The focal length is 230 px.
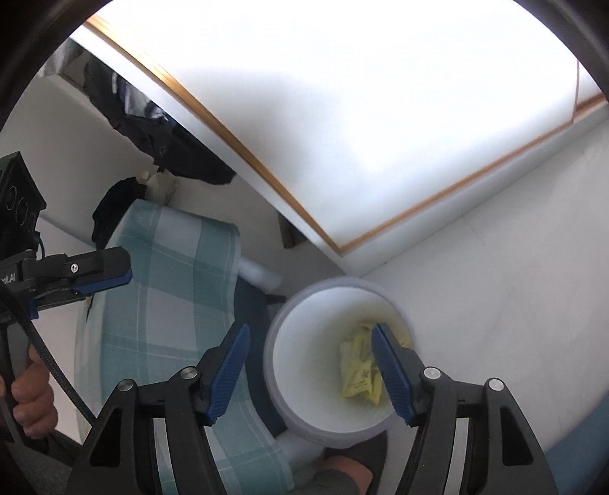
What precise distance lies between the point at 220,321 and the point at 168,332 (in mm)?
92

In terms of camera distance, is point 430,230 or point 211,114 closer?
point 211,114

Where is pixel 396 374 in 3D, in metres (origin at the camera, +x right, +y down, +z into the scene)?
(0.032, 0.041, 0.076)

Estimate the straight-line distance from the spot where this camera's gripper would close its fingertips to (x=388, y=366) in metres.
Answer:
0.05

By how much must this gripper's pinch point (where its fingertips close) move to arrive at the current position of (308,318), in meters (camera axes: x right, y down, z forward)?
(-0.005, 0.038, 0.189)

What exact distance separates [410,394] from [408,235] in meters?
0.39

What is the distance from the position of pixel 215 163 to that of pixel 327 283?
29.3 centimetres

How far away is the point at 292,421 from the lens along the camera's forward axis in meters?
0.24

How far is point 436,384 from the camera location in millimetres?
62

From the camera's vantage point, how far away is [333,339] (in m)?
0.39

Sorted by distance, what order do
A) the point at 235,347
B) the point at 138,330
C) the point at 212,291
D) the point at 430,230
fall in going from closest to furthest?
the point at 235,347
the point at 138,330
the point at 212,291
the point at 430,230

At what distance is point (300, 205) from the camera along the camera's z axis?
296mm

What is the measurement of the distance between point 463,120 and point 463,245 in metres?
0.26

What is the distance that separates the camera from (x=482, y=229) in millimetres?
398

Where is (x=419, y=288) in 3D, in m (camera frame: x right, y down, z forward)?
(0.213, 0.045, 0.427)

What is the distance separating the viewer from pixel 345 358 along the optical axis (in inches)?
15.98

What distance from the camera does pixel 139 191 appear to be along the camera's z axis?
106.9cm

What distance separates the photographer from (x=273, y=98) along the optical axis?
17.5 centimetres

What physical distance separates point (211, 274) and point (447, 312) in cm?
41.8

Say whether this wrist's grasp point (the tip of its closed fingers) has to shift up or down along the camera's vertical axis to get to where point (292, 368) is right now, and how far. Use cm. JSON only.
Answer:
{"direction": "down", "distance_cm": 10.8}

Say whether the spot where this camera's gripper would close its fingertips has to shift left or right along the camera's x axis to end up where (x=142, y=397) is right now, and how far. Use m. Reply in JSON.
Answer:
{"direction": "left", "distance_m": 0.060}

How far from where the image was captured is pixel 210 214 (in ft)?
3.32

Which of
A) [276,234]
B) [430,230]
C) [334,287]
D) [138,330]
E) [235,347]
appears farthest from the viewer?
[276,234]

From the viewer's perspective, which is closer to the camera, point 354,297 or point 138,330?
point 138,330

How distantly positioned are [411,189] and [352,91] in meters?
0.19

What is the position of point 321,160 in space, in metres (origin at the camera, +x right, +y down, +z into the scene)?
(0.012, -0.120, 0.249)

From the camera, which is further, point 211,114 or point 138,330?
point 138,330
